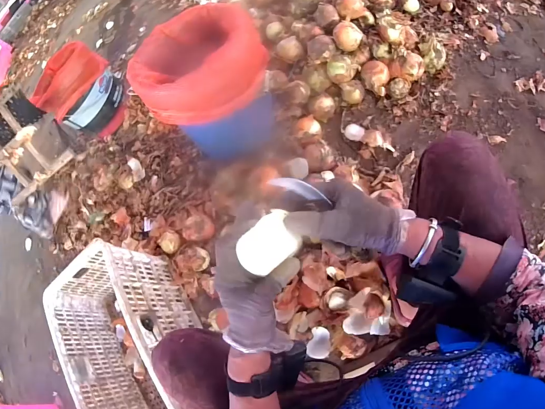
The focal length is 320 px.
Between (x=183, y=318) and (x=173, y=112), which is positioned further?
(x=183, y=318)

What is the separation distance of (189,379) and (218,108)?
0.551 metres

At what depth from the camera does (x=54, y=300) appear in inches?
31.44

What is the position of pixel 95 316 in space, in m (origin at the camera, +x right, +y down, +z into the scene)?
(-0.596, 0.397, 0.934)

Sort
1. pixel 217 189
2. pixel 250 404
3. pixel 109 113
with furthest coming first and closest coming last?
pixel 109 113
pixel 217 189
pixel 250 404

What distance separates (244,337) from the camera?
32.9 centimetres

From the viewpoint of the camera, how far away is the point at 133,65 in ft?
2.277

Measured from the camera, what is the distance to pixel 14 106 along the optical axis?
701 millimetres

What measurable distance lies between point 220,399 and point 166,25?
860 millimetres

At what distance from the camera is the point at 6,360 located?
120.7cm

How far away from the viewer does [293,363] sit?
14.72 inches

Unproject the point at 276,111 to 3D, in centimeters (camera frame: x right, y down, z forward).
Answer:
(1.3, -25.4, 85.7)

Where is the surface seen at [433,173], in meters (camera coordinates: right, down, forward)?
(0.215, -0.038, 0.389)

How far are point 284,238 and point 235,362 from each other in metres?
0.155

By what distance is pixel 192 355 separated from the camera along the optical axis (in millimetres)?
402

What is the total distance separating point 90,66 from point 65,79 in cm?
11.2

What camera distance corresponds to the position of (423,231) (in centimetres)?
30.6

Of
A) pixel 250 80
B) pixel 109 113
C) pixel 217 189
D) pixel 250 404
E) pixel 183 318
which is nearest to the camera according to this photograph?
pixel 250 404

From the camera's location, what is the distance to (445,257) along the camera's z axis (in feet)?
1.009

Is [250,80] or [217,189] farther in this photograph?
[217,189]

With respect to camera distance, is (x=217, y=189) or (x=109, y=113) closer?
(x=217, y=189)

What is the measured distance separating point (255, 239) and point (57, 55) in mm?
1235

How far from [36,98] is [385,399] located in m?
1.373
